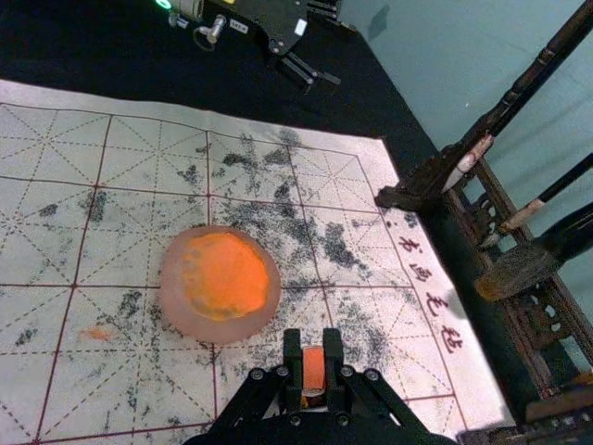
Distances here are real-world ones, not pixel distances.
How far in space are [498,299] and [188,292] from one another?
250 millimetres

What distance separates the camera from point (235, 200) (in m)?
0.364

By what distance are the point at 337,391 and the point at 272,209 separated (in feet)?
0.803

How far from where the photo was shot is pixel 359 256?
371 mm

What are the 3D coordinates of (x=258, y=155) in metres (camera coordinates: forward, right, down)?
(0.422, -0.041, -0.078)

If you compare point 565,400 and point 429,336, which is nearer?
point 565,400

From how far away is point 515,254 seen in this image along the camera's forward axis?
273 millimetres

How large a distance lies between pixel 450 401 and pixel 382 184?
10.05 inches

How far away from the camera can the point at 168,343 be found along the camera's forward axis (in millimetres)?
258

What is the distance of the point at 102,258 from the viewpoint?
28.2 cm

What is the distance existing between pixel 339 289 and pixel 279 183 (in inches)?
5.42

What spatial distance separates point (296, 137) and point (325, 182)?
80mm

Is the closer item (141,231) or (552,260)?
(552,260)

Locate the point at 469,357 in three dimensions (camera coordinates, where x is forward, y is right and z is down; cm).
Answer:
(32.9, 15.9, 12.3)

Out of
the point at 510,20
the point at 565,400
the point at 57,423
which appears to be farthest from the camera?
the point at 510,20

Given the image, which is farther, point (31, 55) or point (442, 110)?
point (442, 110)

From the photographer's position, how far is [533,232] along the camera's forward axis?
40.6 cm

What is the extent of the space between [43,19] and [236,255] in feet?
1.373

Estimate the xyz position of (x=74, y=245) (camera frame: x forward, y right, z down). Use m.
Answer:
(0.281, -0.170, 0.017)

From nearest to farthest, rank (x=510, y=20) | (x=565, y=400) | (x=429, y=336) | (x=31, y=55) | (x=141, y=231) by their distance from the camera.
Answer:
(x=565, y=400) < (x=141, y=231) < (x=429, y=336) < (x=31, y=55) < (x=510, y=20)

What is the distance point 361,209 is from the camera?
1.369 feet

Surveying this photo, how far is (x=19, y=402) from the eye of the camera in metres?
0.211

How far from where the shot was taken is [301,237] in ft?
1.184
